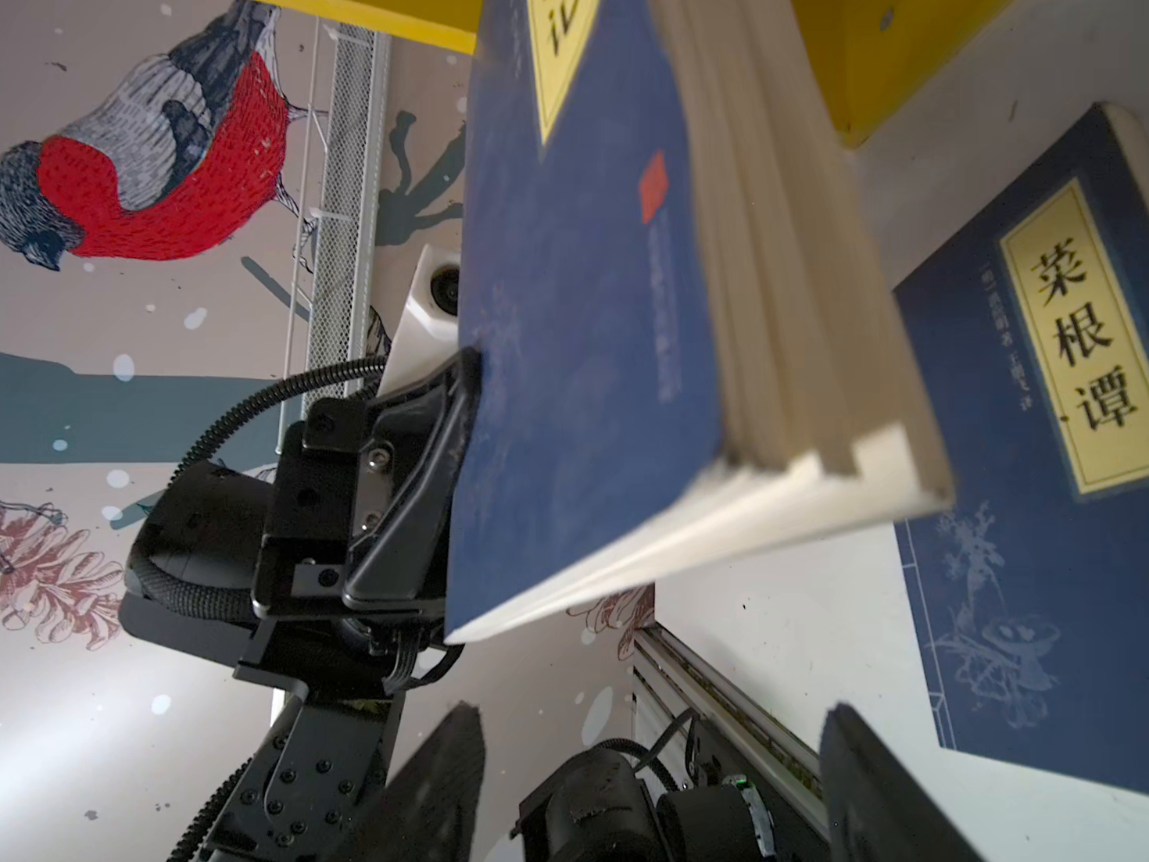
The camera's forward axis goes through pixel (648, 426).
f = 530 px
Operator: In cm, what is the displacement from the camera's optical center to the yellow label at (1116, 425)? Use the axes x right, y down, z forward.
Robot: (13.7, -0.1, 15.5)
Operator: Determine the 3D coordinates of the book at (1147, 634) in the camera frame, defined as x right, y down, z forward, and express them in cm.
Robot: (13.7, 5.3, 14.5)
